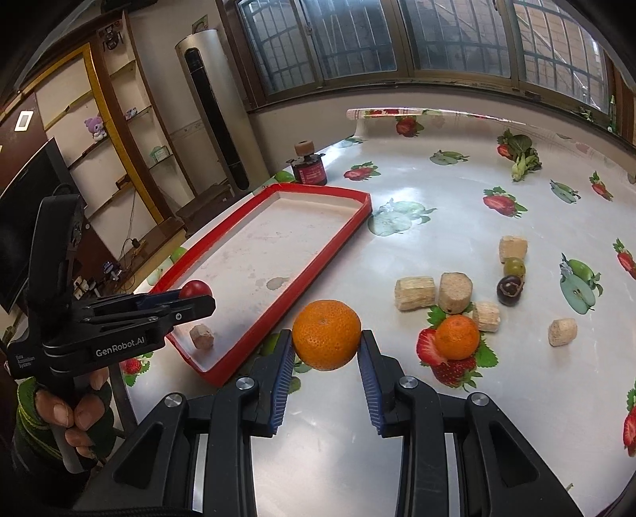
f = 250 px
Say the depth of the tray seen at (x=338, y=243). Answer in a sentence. Looking through the camera, the tray seen at (x=338, y=243) is about 11.0 inches away.
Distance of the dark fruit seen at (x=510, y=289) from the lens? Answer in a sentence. Measured from the camera, the dark fruit seen at (x=510, y=289) is 6.8 inches away.
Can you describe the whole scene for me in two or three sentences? A shiny table cover printed with fruit fills most of the view, with a red-edged tray, a small dark bottle, and scattered fruits and beige chunks on top. A hand on the left holds a black gripper near a round red item, while another gripper's jaws reach in from the bottom on either side of an orange fruit. Behind the table are barred windows, a tall pale appliance, wall shelves and a dark screen.
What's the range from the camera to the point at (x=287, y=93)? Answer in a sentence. Looking through the camera, the point at (x=287, y=93) is about 61.7 inches away.
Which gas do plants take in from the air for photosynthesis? Carbon dioxide
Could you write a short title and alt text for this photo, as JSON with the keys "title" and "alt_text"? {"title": "Grippers at the Fruit Table", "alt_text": "Two black grippers over a table with a fruit-patterned cover, a red-rimmed tray, orange fruits and pale chunks."}
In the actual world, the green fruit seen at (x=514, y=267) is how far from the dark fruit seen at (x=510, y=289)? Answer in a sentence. In the real scene, the green fruit seen at (x=514, y=267) and the dark fruit seen at (x=510, y=289) are separated by 1.3 inches, point to point.
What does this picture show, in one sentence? It shows black grippers working over a table with a strawberry-patterned cover, where round fruits and pale chunks lie beside a red-rimmed white tray.
